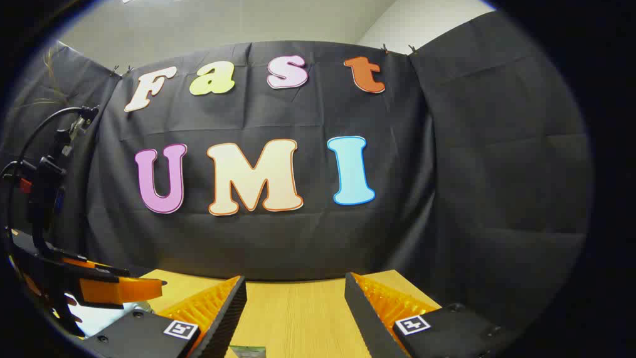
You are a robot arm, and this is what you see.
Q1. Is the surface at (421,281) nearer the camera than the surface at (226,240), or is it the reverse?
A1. the surface at (226,240)

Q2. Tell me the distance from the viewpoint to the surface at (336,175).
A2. roughly 30.8 inches

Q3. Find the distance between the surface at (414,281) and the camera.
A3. roughly 30.6 inches

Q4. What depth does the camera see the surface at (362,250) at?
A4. roughly 29.7 inches

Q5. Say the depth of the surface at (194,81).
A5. roughly 30.1 inches

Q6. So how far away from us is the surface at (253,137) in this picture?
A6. roughly 30.0 inches

